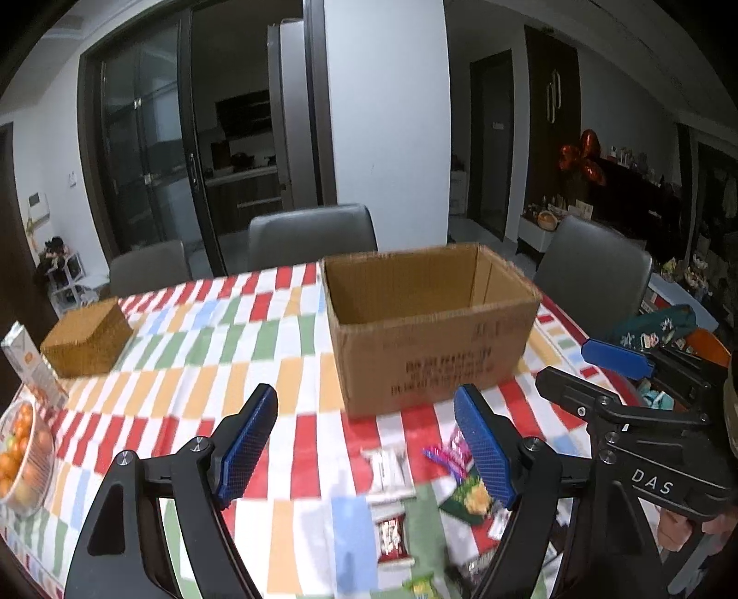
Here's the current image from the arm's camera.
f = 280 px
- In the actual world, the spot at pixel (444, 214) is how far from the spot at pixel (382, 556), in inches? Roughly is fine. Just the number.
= 60
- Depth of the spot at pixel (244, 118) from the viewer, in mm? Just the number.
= 2563
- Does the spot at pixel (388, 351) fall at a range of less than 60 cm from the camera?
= Yes.
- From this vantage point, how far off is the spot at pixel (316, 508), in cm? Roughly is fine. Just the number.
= 24
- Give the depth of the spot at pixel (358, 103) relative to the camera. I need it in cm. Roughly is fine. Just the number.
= 105
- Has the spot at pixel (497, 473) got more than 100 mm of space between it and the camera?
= No.
